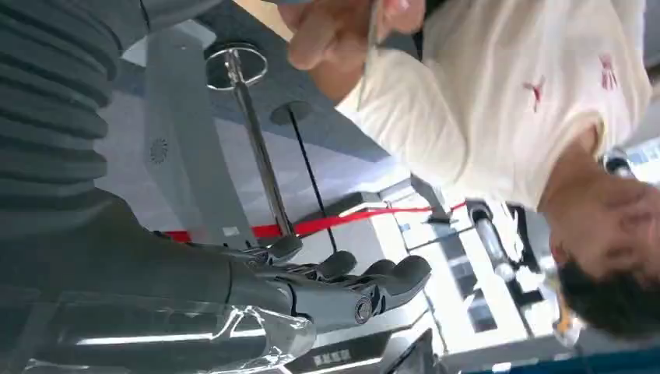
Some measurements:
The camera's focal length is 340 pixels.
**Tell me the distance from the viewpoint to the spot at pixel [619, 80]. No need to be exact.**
About 0.66 metres.

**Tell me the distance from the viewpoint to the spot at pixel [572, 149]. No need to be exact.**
About 0.60 metres.

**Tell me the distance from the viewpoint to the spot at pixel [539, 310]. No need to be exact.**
About 4.47 metres.

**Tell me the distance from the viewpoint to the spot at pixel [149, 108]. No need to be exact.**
About 1.24 metres.

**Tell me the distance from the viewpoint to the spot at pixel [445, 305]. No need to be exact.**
About 4.69 metres.

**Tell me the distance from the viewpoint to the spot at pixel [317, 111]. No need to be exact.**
About 2.44 metres.

